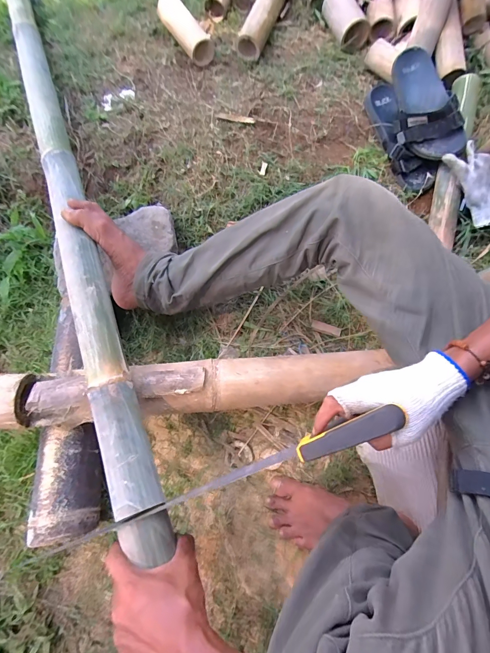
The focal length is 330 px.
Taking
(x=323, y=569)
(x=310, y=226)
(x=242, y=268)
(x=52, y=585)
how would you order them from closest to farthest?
(x=323, y=569), (x=310, y=226), (x=242, y=268), (x=52, y=585)

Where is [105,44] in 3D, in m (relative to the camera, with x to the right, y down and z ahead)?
(-0.400, -0.816, 0.923)

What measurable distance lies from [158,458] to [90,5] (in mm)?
1342

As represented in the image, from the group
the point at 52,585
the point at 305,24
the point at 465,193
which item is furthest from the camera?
the point at 305,24

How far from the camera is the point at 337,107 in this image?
2.585ft

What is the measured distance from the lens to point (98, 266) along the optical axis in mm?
587

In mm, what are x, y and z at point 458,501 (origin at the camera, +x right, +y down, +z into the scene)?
(218, 177, 333)

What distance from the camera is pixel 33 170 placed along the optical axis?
0.837m

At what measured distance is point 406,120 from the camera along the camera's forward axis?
709 mm

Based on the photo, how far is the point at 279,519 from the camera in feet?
1.993

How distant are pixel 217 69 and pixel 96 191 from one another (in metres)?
0.473

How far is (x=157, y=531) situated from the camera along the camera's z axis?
16.75 inches

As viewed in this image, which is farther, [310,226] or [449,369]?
[310,226]

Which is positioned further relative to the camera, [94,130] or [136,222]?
[94,130]

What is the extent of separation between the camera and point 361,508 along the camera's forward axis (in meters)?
0.458

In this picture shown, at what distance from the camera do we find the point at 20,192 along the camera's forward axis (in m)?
0.810

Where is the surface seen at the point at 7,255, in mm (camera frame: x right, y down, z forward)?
(-566, -172, 791)

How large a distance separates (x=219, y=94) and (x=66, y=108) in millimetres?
413

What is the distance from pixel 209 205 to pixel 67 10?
0.855 metres

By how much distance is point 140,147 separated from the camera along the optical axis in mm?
803

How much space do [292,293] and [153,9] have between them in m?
0.995

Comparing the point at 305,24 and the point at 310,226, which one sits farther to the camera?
the point at 305,24

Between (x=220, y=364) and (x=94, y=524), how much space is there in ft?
1.099
